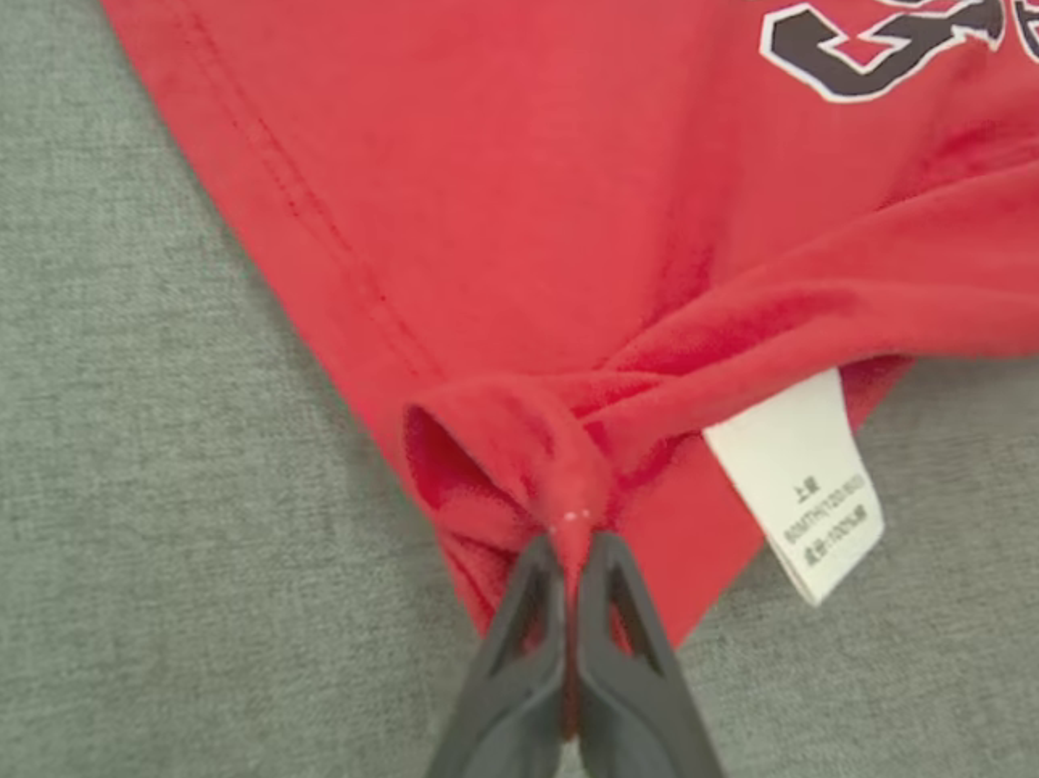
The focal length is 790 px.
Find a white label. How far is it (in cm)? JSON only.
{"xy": [782, 446], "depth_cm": 12.0}
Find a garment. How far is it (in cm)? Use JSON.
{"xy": [661, 165], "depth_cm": 15.2}
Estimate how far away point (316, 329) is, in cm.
13.0
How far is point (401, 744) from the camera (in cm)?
11.5
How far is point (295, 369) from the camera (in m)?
0.13
